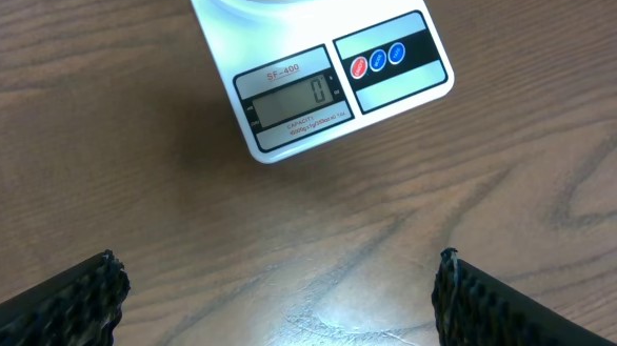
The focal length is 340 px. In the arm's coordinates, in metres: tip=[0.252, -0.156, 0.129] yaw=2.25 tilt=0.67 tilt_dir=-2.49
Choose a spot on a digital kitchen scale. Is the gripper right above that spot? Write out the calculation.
Digital kitchen scale: at (405, 83)
Where the gripper would land: (275, 250)
Error right in the image ≈ 0.087 m
Error up in the image ≈ 0.112 m
Image right, in the arm's axes = (cos(yaw), sin(yaw)) = (cos(2.25), sin(2.25)) = (-0.628, 0.778)
Image up, in the arm's axes = (-sin(yaw), cos(yaw)) = (-0.778, -0.628)
Move = error right · image right + error up · image up = 0.087 · (-0.628, 0.778) + 0.112 · (-0.778, -0.628) = (-0.142, -0.003) m
Goal = tip + move = (0.252, -0.156) + (-0.142, -0.003) = (0.110, -0.159) m
Distance to move = √((-0.142)² + (-0.003)²) = 0.142 m
Lined up (within 0.02 m)? 0.142 ≥ 0.02, so no
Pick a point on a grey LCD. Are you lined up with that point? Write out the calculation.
Grey LCD: at (291, 100)
Where the gripper would land: (275, 250)
Error right in the image ≈ 0.008 m
Error up in the image ≈ 0.098 m
Image right, in the arm's axes = (cos(yaw), sin(yaw)) = (cos(2.25), sin(2.25)) = (-0.628, 0.778)
Image up, in the arm's axes = (-sin(yaw), cos(yaw)) = (-0.778, -0.628)
Move = error right · image right + error up · image up = 0.008 · (-0.628, 0.778) + 0.098 · (-0.778, -0.628) = (-0.081, -0.055) m
Goal = tip + move = (0.252, -0.156) + (-0.081, -0.055) = (0.171, -0.211) m
Distance to move = √((-0.081)² + (-0.055)²) = 0.098 m
Lined up (within 0.02 m)? 0.098 ≥ 0.02, so no
